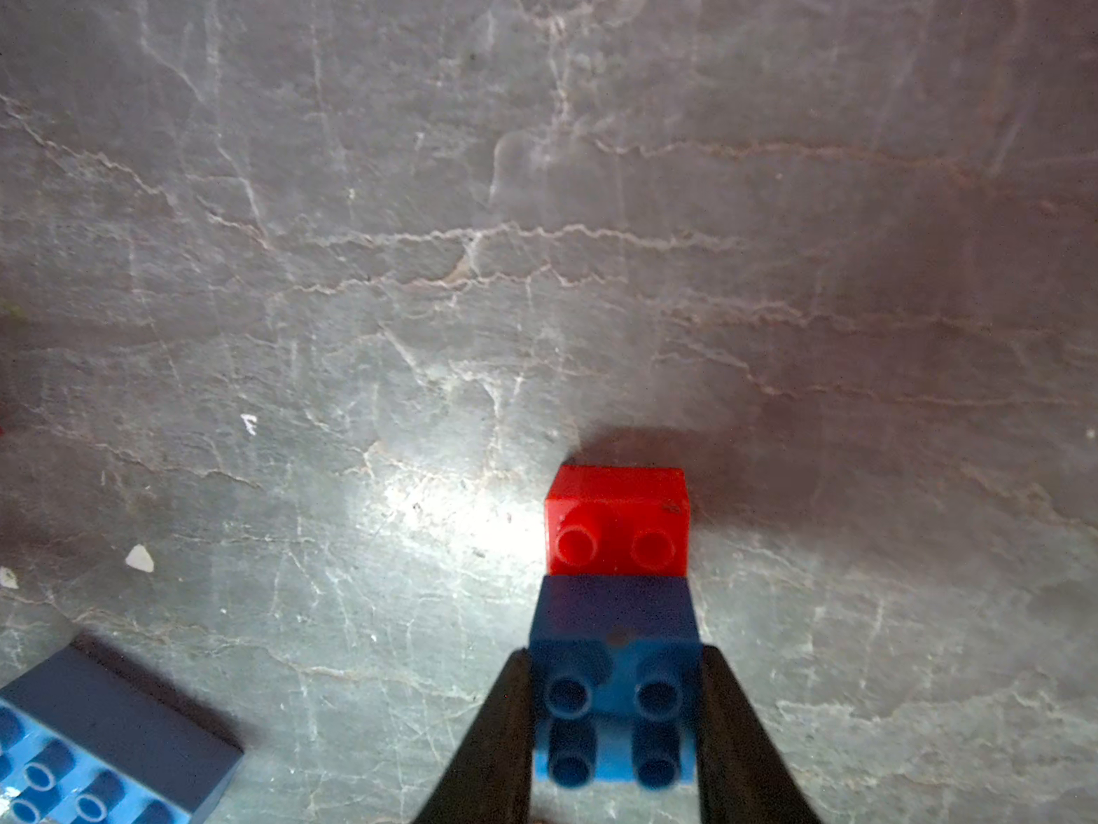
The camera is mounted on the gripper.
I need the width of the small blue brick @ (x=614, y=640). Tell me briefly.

Maybe 0.031 metres.

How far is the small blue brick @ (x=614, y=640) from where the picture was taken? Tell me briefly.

I'd estimate 0.086 metres.

